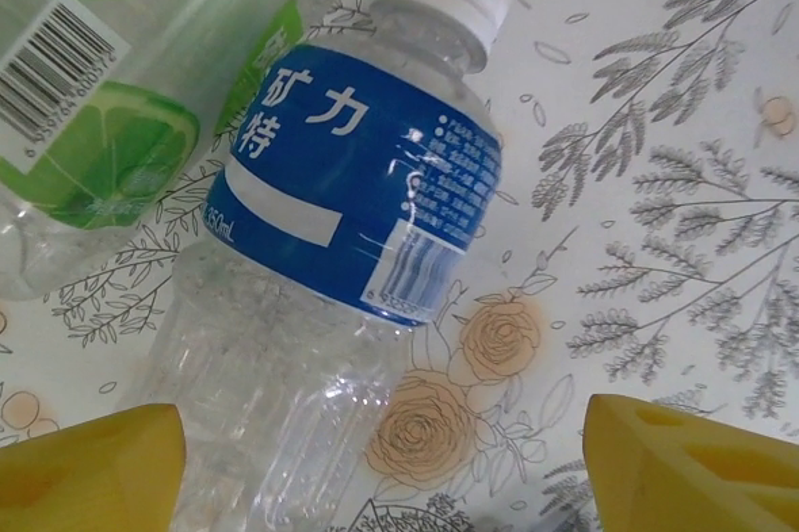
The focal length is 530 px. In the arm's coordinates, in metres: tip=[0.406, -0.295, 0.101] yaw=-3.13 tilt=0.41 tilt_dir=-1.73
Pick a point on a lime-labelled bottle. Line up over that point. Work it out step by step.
Lime-labelled bottle: at (95, 83)
Spot straight below the gripper: (372, 384)
Error right in the image ~ -0.055 m
Error up in the image ~ 0.065 m
Image right, in the arm's axes = (cos(yaw), sin(yaw)) = (cos(-3.13), sin(-3.13)) = (-1.000, -0.012)
Image up, in the arm's axes = (-sin(yaw), cos(yaw)) = (0.012, -1.000)
Move = error right * image right + error up * image up = -0.055 * (-1.000, -0.012) + 0.065 * (0.012, -1.000) = (0.056, -0.064) m
New position = tip + move = (0.406, -0.295) + (0.056, -0.064) = (0.462, -0.359) m
Length of the move = sqrt(0.056**2 + (-0.064)**2) = 0.085 m
Lined up to begin with (within 0.02 m)? 0.085 >= 0.02, so no
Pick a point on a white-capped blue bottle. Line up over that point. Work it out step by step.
White-capped blue bottle: at (352, 191)
Spot straight below the gripper: (372, 384)
Error right in the image ~ -0.004 m
Error up in the image ~ 0.042 m
Image right, in the arm's axes = (cos(yaw), sin(yaw)) = (cos(-3.13), sin(-3.13)) = (-1.000, -0.012)
Image up, in the arm's axes = (-sin(yaw), cos(yaw)) = (0.012, -1.000)
Move = error right * image right + error up * image up = -0.004 * (-1.000, -0.012) + 0.042 * (0.012, -1.000) = (0.005, -0.042) m
New position = tip + move = (0.406, -0.295) + (0.005, -0.042) = (0.411, -0.337) m
Length of the move = sqrt(0.005**2 + (-0.042)**2) = 0.042 m
Lined up to begin with (within 0.02 m)? 0.042 >= 0.02, so no
